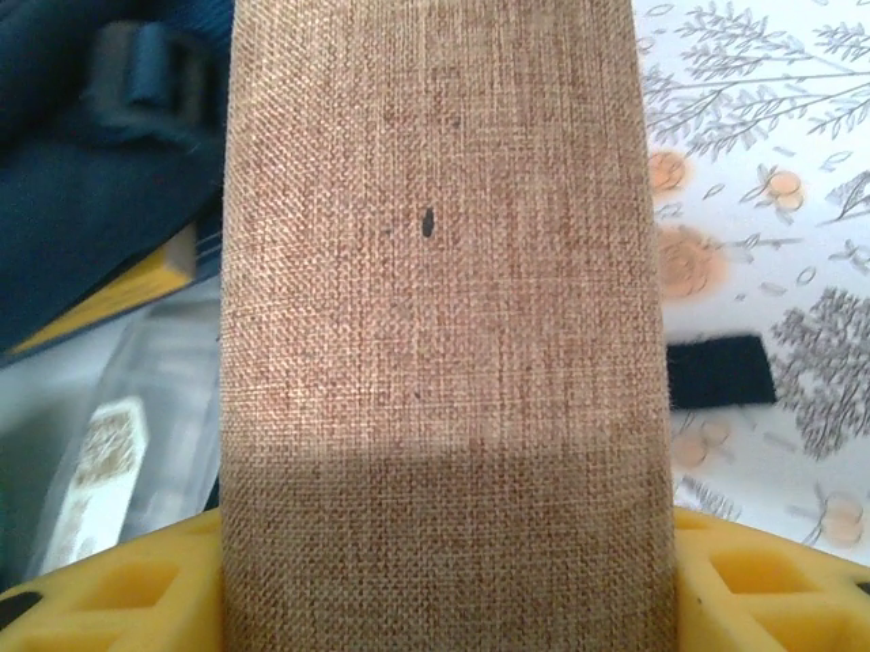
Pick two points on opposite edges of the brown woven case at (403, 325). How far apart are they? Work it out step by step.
Physical span ≈ 5.2 cm
Opposite edges: (223, 325), (661, 325)
Span in the image = 661 − 223 = 438 px
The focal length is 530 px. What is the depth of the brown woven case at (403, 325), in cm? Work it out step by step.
Distance from the camera = focal length × physical span ÷ span in the image = 530 × 5.2 ÷ 438 = 6.3 cm
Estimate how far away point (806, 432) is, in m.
0.171
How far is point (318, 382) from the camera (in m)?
0.060
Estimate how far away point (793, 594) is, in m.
0.061
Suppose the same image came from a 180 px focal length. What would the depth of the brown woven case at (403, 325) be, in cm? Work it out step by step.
Distance from the camera = focal length × physical span ÷ span in the image = 180 × 5.2 ÷ 438 = 2.1 cm
